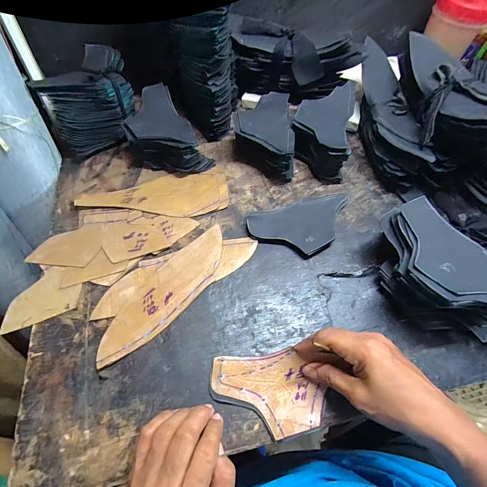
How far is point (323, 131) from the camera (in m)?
0.428
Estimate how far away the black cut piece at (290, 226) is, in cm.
40.3
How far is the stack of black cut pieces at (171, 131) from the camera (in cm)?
45.7
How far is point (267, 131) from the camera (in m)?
0.440
